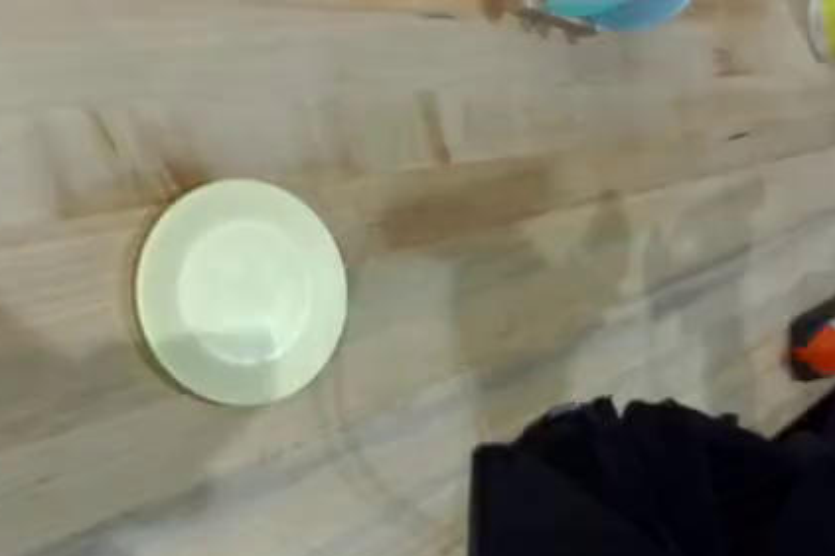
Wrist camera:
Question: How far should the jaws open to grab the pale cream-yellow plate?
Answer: About 114 millimeters.

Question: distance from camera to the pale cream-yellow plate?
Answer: About 370 millimeters.

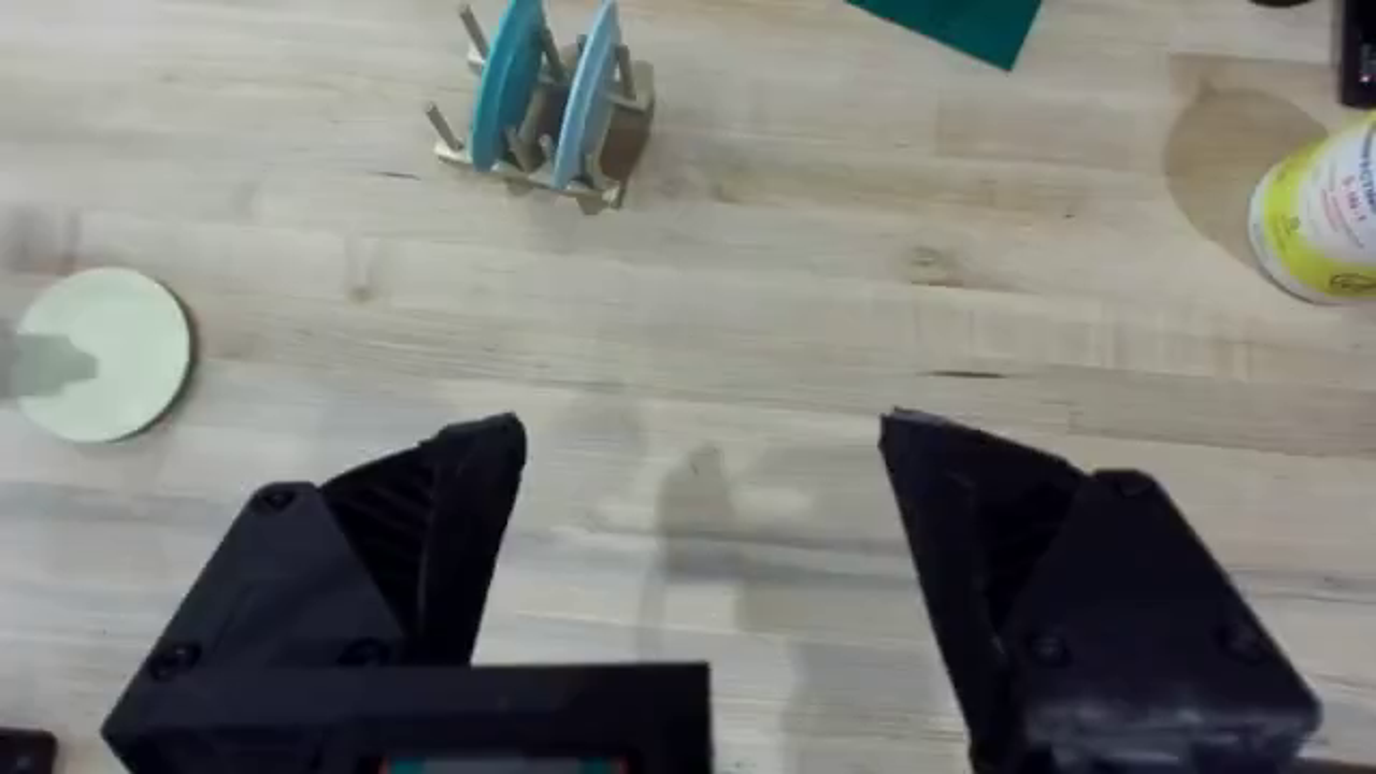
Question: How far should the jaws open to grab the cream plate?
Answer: About 119 millimeters.

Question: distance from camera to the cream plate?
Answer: About 520 millimeters.

